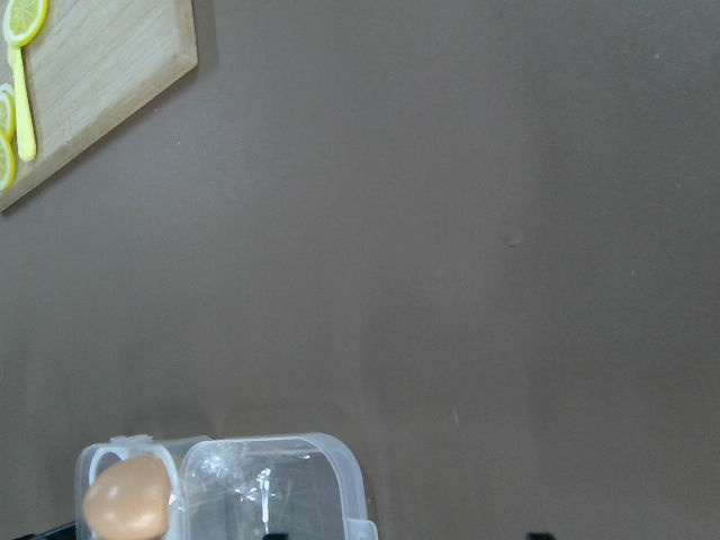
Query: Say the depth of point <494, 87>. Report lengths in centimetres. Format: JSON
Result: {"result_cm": 21.4}
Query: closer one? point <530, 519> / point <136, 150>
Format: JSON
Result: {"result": "point <530, 519>"}
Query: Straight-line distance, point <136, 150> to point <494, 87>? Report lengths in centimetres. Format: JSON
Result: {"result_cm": 27.0}
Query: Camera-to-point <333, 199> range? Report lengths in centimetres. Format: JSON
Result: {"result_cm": 26.2}
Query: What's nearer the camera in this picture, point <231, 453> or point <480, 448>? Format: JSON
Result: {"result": "point <480, 448>"}
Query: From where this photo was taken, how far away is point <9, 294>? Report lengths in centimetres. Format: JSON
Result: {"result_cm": 49.6}
